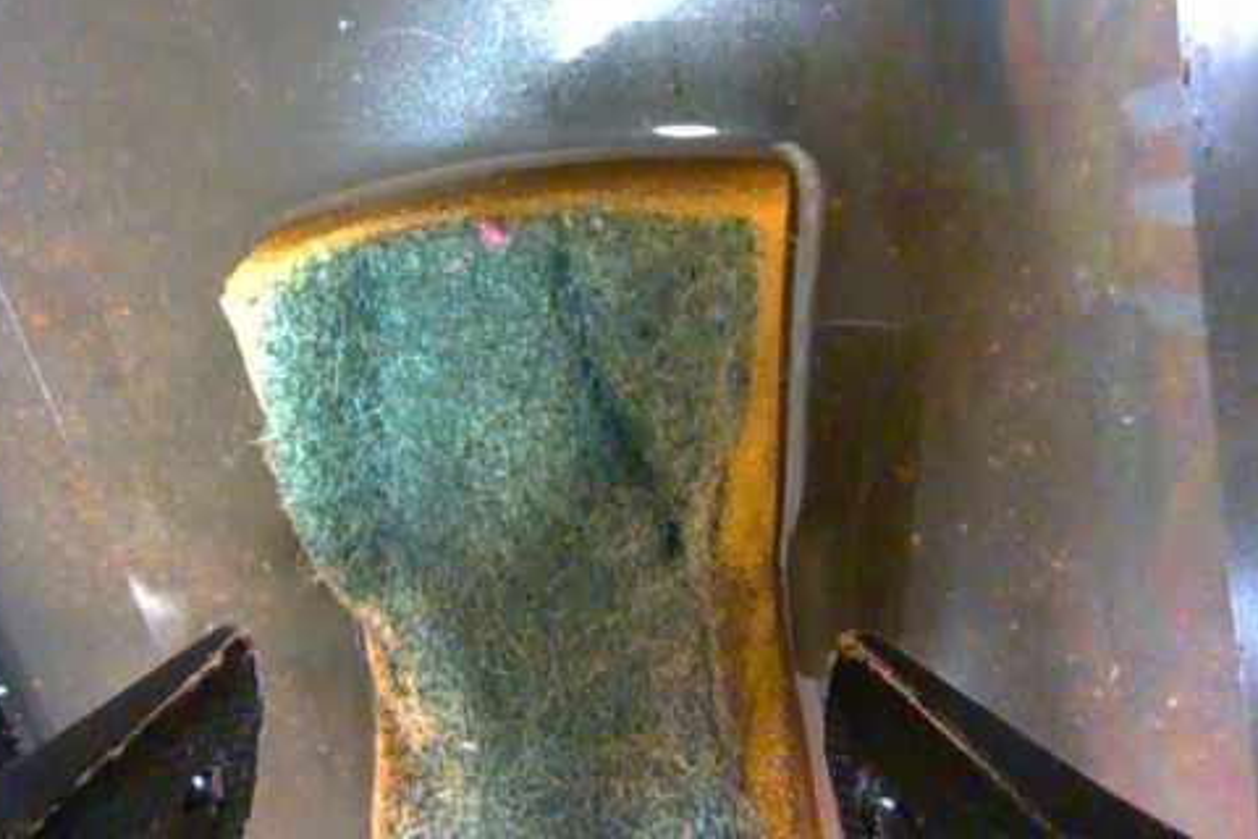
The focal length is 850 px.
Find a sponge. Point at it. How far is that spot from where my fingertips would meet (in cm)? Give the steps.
Where the fingertips would meet: at (538, 676), depth ≈ 9.5 cm
Sponge: at (509, 331), depth ≈ 7.7 cm
Ahead = object depth - fingertip depth = 7.7 - 9.5 = -1.8 cm
Right of the fingertips ≈ -0.3 cm
Down from the fingertips ≈ -3.8 cm
Distance = √(ahead² + right² + down²) = √((-1.8)² + (-0.3)² + (-3.8)²) = 4.2 cm
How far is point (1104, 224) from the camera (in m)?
0.087
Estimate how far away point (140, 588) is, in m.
0.112
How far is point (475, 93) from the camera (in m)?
0.090
